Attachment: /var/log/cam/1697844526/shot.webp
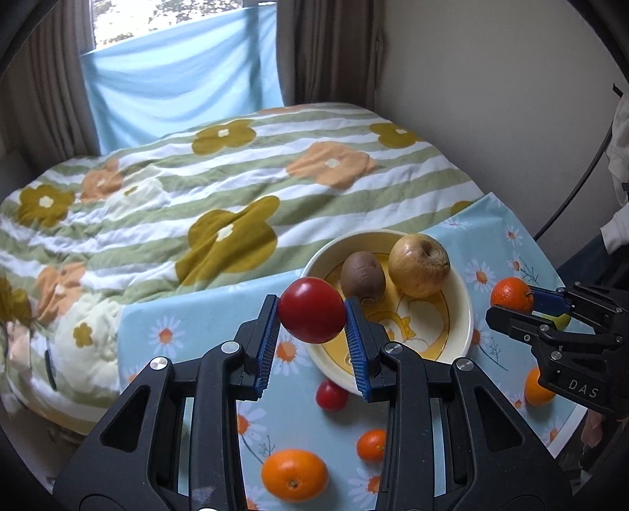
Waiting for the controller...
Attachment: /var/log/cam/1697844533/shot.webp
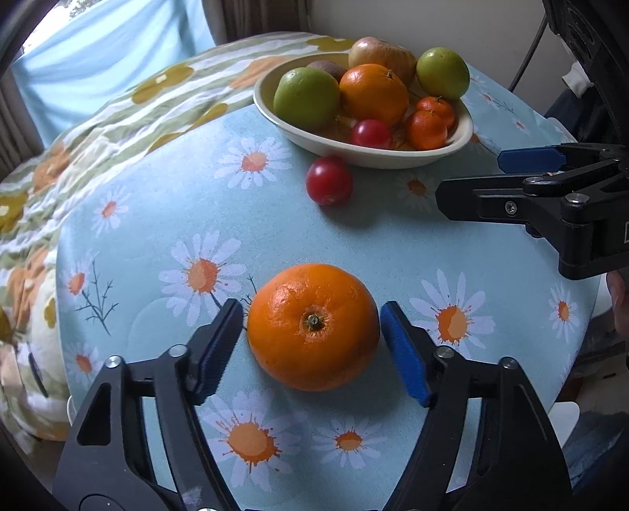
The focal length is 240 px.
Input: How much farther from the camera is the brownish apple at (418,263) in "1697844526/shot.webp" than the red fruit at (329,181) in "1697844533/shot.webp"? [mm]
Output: 84 mm
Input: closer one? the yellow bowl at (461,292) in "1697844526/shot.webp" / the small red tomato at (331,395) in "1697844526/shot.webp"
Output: The small red tomato
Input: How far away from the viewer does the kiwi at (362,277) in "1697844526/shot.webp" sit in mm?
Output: 246 mm
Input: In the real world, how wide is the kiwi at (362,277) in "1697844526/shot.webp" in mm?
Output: 49 mm
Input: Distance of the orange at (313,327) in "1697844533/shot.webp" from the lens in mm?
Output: 83 mm
